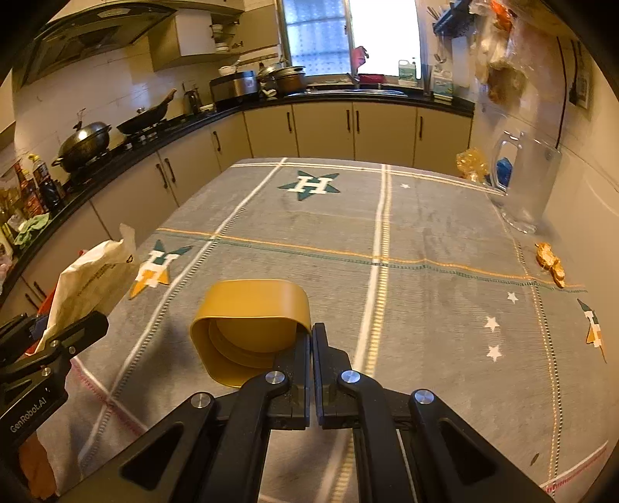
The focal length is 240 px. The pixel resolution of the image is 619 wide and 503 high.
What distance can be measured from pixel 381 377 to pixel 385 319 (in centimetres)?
5.3

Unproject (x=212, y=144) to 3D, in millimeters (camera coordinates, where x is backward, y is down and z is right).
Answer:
(-1147, -698, -526)

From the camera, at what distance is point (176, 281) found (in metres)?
0.246

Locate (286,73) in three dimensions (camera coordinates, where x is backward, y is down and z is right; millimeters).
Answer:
(-1288, -1404, -139)

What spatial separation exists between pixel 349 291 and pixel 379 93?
1.387m

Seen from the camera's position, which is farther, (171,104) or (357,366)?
(171,104)

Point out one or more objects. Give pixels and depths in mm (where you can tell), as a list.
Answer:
- glass jug (526, 186)
- yellow cup (252, 333): 126 mm

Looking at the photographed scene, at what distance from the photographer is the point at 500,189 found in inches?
11.22

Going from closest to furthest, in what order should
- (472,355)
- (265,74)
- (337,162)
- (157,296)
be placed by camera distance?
(472,355) → (157,296) → (337,162) → (265,74)

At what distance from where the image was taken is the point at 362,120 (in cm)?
114.3

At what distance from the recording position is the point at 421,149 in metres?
1.134

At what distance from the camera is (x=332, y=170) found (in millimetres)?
415

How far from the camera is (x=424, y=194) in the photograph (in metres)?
0.335

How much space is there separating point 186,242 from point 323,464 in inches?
11.89

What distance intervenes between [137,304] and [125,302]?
0.96 inches

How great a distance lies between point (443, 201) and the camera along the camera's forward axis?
1.042ft

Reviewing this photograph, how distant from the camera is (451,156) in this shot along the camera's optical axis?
1086 millimetres

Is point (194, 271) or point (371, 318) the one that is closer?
point (371, 318)
